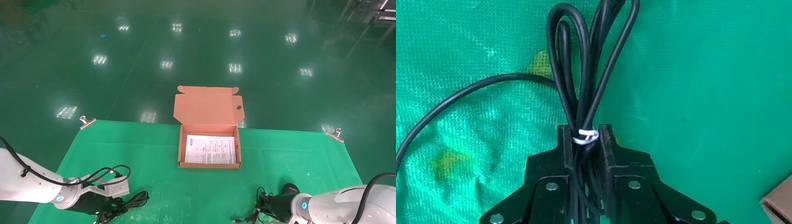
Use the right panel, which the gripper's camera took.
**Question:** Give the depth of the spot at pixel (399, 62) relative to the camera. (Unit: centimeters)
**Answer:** about 13 centimeters

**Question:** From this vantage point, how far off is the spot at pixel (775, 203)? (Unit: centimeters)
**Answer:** about 25 centimeters

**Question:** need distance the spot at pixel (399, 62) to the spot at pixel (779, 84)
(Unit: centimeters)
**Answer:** about 19 centimeters

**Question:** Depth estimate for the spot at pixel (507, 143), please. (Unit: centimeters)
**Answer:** about 16 centimeters

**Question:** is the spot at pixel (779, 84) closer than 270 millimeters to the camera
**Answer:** yes

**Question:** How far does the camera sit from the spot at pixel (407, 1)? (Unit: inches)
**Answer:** about 5 inches

